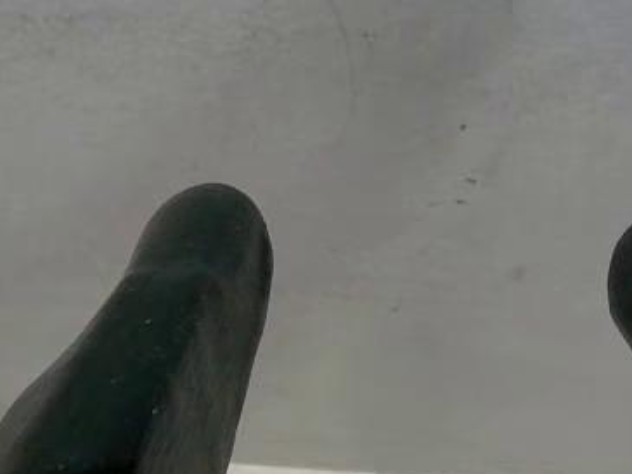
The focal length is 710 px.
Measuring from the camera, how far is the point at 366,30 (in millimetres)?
334

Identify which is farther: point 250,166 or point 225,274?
point 250,166

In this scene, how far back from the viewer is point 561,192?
392 mm

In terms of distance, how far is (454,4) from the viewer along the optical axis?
1.032ft

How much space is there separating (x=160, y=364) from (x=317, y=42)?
0.298m

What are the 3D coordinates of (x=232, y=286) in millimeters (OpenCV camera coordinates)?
(-9, 6, 85)

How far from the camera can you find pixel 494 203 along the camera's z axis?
407 millimetres

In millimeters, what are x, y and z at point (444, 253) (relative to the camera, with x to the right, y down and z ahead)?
(83, 11, 449)

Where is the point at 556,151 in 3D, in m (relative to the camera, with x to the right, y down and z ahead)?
(0.131, -0.047, 0.370)

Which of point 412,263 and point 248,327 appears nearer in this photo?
point 248,327

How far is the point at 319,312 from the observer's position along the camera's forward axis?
521 mm

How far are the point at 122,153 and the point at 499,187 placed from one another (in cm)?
22.1

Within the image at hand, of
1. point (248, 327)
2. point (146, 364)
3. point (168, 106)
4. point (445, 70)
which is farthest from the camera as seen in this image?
point (168, 106)

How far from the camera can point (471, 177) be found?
39.5cm

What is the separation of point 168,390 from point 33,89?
37.7 centimetres

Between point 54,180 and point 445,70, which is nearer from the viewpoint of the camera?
point 445,70

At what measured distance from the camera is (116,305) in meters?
0.076

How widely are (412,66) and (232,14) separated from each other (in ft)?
0.296

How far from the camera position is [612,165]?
0.370 m

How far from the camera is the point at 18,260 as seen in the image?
53.0cm

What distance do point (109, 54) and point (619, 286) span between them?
0.328 metres

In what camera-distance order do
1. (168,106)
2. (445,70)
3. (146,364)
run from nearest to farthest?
(146,364)
(445,70)
(168,106)

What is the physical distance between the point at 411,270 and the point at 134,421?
1.356 ft
